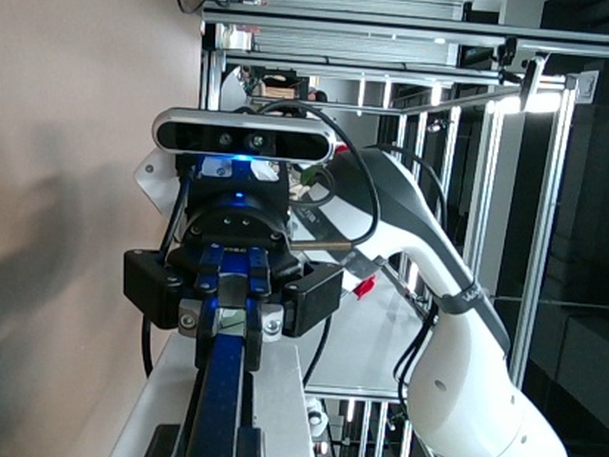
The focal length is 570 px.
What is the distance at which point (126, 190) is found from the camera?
27.39 inches

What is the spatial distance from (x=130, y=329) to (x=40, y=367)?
1.117ft

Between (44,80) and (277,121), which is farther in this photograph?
(44,80)

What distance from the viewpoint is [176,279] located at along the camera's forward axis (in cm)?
29.3

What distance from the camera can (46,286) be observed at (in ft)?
1.463

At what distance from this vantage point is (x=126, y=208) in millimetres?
702

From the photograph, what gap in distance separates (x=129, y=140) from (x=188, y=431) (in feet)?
1.925

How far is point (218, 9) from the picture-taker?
1262 mm

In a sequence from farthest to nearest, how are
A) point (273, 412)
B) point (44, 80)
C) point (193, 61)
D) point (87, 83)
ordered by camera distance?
1. point (193, 61)
2. point (87, 83)
3. point (44, 80)
4. point (273, 412)

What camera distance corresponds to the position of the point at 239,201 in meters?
0.354

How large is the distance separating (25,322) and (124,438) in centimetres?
26.3

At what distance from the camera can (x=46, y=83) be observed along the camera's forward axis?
1.369 feet

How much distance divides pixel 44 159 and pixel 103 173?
0.550 ft

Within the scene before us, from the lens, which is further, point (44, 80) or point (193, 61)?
point (193, 61)

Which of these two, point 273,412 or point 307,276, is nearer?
point 273,412

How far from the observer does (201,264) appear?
0.296m

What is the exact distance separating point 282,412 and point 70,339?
36.3 centimetres

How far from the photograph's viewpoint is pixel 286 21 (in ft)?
4.219

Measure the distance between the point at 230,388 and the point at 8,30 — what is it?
0.295 meters

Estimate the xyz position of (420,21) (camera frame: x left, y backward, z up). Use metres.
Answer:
(-0.251, -1.293, 0.453)

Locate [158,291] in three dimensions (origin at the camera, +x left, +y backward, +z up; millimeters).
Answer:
(75, -286, -32)

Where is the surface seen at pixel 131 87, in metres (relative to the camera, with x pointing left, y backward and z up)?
(0.211, -0.684, 0.172)

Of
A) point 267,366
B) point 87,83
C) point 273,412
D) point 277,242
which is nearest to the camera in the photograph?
point 273,412
